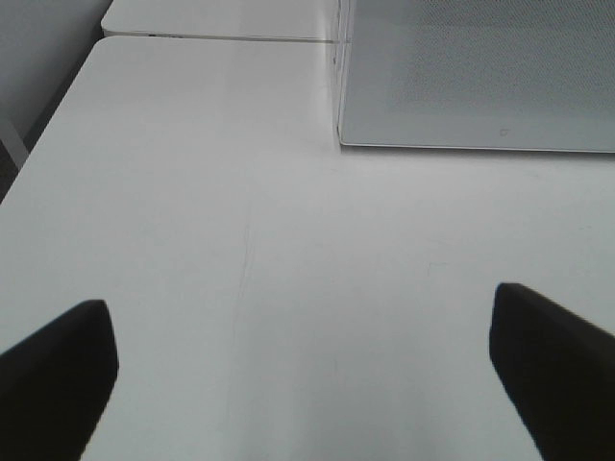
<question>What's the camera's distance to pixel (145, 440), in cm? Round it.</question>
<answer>33 cm</answer>
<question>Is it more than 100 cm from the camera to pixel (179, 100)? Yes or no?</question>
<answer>no</answer>
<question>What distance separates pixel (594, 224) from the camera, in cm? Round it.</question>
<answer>47 cm</answer>
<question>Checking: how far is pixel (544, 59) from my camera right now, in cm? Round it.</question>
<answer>44 cm</answer>
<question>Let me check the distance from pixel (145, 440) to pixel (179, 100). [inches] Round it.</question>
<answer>16 in</answer>
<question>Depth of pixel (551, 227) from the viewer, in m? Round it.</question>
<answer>0.46 m</answer>
